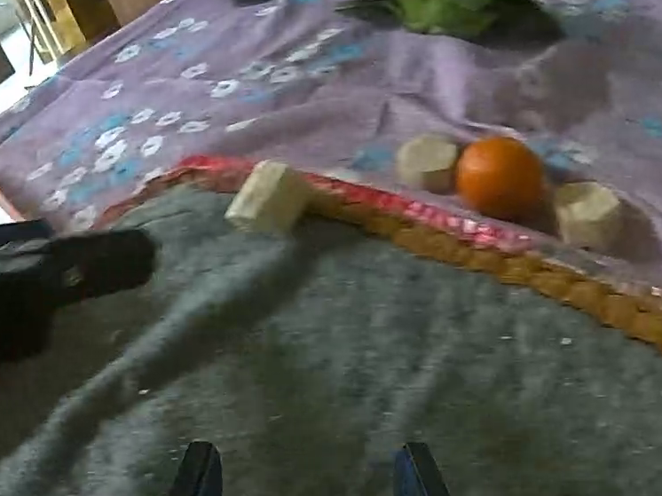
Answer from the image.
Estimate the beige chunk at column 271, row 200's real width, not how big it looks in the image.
2.6 cm
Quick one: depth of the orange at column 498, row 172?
19.4 cm
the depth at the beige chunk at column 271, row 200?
20.9 cm
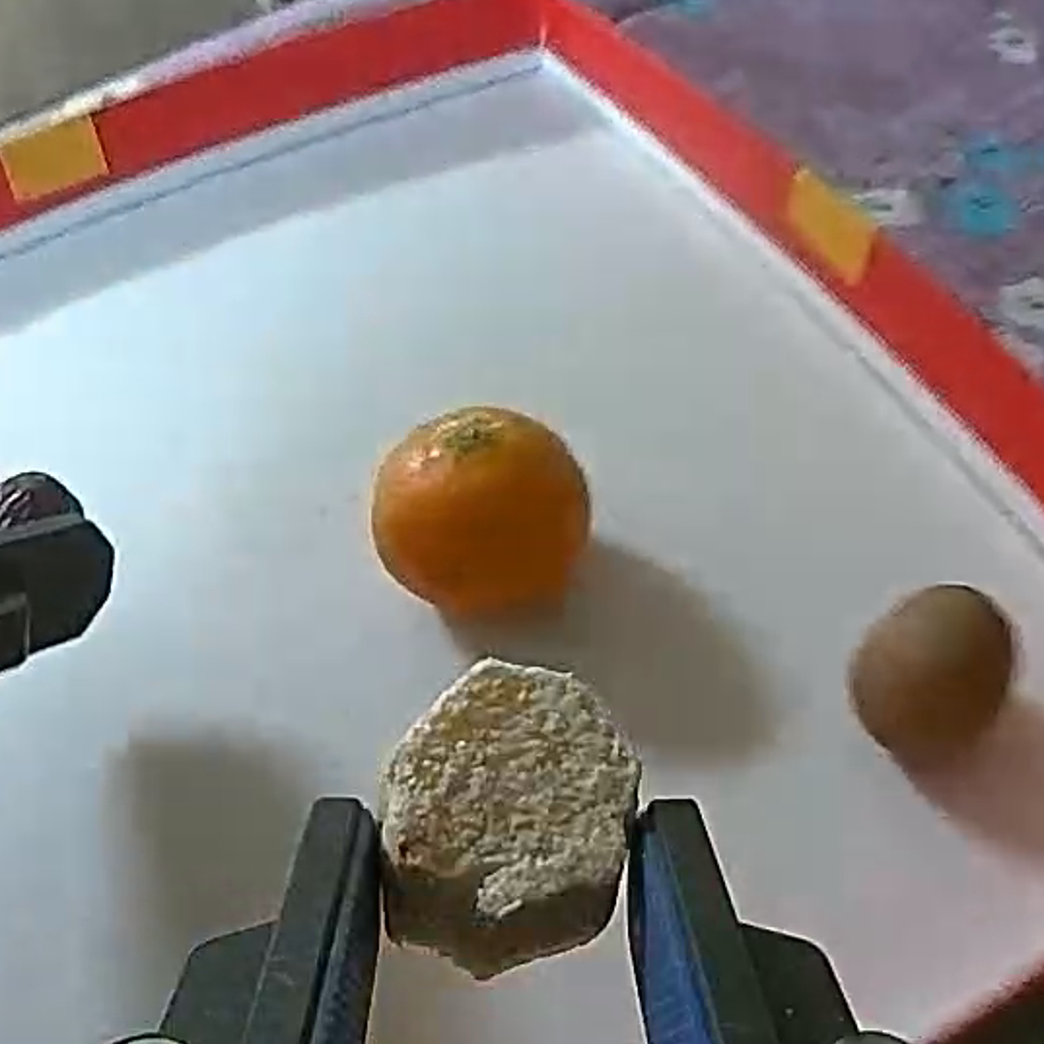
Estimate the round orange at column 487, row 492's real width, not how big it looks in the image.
3.3 cm
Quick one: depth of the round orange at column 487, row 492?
17.6 cm
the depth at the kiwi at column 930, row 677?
15.9 cm
